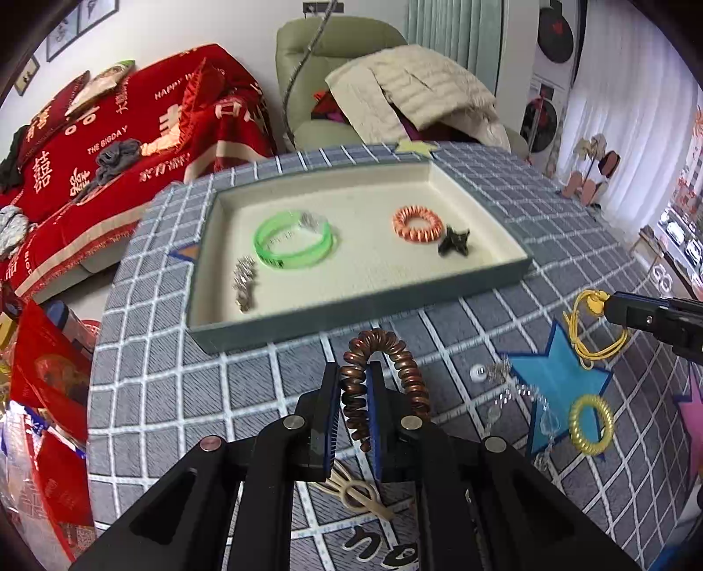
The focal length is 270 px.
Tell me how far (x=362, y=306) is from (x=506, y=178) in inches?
15.96

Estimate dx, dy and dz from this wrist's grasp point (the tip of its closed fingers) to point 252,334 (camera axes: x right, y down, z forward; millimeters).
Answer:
(-70, -11, 47)

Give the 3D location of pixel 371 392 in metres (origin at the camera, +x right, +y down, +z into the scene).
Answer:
(0.006, 0.034, 0.097)

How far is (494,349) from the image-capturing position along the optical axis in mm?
188

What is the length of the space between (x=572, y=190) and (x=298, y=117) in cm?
221.4

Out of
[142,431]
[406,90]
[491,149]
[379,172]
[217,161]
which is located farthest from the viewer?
[217,161]

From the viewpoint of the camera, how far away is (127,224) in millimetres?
754

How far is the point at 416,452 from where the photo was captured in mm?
70

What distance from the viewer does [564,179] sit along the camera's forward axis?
5.709ft

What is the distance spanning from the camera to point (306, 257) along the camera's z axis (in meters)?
0.236

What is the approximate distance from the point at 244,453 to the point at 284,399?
0.334 ft

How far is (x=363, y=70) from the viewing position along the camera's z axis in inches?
24.23

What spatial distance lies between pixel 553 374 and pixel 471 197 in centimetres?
21.0

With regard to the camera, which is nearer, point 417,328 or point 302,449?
point 302,449

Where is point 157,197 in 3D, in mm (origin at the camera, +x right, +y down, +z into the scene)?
(-349, -183, 361)

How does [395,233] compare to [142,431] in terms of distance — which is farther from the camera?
[395,233]

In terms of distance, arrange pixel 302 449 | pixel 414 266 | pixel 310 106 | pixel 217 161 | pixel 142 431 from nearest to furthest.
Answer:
pixel 302 449
pixel 142 431
pixel 414 266
pixel 217 161
pixel 310 106

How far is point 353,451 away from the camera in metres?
0.146

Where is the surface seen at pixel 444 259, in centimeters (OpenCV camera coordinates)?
(8.6, -3.9, 24.7)

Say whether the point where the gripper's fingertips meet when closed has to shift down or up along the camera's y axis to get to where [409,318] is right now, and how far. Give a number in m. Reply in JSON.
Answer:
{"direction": "up", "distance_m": 0.021}

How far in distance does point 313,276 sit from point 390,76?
2.354ft

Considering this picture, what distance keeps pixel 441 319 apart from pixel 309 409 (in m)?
0.148

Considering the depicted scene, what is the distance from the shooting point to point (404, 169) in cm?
33.3

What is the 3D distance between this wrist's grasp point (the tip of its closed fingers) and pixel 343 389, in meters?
0.019

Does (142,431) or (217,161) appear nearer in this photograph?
(142,431)

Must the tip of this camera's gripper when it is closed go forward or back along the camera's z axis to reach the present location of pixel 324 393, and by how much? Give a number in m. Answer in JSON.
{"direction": "back", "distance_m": 0.036}

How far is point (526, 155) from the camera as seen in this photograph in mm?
873
